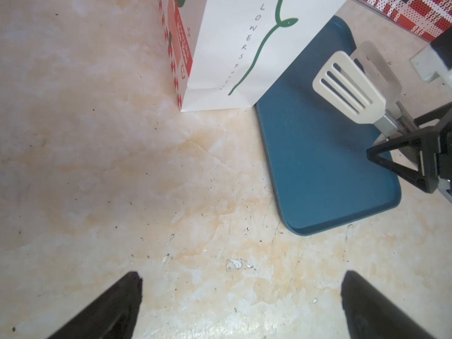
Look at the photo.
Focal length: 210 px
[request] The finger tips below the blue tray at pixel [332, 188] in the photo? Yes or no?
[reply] Yes.
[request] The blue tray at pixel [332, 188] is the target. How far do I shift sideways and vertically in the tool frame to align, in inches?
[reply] It's 5.9in to the right and 3.7in down.
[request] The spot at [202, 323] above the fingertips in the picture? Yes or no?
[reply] No.
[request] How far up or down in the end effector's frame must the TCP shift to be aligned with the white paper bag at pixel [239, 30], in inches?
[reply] Move 4.1in up.
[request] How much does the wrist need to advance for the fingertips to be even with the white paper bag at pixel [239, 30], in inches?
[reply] Estimated 5.3in.
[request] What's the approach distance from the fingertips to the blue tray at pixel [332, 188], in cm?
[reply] The blue tray at pixel [332, 188]: 22.3cm.
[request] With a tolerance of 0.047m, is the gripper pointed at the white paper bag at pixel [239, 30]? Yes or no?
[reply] no
